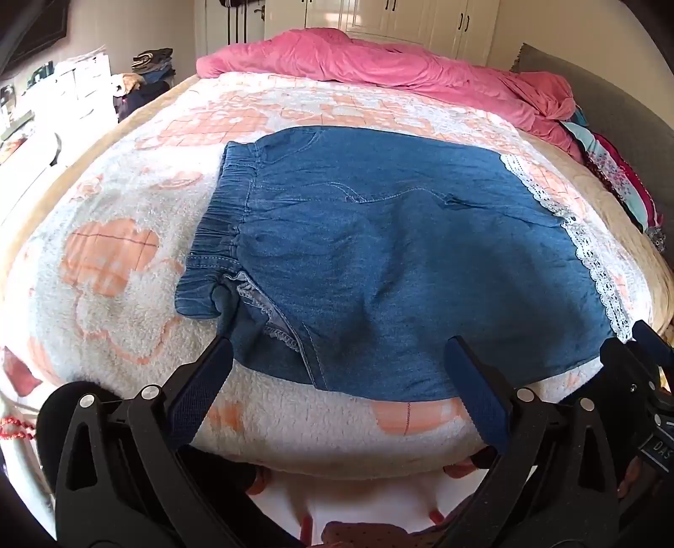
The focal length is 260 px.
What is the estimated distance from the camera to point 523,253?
0.724 feet

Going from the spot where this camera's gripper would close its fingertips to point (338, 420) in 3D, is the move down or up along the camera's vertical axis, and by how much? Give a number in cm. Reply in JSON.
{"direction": "down", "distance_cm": 5.7}

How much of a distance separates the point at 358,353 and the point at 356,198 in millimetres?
141

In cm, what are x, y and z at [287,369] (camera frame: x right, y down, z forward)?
(-2.8, 5.8, 13.9)

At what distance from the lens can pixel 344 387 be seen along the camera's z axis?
139 mm

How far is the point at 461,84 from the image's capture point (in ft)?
2.19

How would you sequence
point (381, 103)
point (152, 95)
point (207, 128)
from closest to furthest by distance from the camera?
1. point (207, 128)
2. point (381, 103)
3. point (152, 95)

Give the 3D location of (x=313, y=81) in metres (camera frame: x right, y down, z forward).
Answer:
(-0.061, -0.497, 0.560)

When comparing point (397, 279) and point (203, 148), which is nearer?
point (397, 279)

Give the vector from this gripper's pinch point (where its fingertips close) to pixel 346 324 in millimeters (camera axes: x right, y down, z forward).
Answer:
(7, -1, 23)

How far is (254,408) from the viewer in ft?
0.44

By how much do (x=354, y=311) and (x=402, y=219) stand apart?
0.10m

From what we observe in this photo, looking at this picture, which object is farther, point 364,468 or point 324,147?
point 324,147

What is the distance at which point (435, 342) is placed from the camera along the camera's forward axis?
0.16 m

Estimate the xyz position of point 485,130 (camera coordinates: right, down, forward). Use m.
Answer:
(0.385, -0.355, 0.514)

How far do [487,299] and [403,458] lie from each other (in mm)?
135

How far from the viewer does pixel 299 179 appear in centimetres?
23.7

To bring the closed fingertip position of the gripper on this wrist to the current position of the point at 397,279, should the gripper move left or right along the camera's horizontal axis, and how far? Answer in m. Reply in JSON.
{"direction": "right", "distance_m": 0.044}

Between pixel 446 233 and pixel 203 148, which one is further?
pixel 203 148

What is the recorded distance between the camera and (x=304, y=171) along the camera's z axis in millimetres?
247

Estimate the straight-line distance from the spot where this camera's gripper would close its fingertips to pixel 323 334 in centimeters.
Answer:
1.5

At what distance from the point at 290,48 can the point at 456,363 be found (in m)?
0.88

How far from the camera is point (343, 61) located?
2.049 ft

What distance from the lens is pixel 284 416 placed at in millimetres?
136

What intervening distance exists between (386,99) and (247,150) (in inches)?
18.51

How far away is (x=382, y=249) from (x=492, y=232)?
5.22 inches

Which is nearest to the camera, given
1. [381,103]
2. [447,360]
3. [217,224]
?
[447,360]
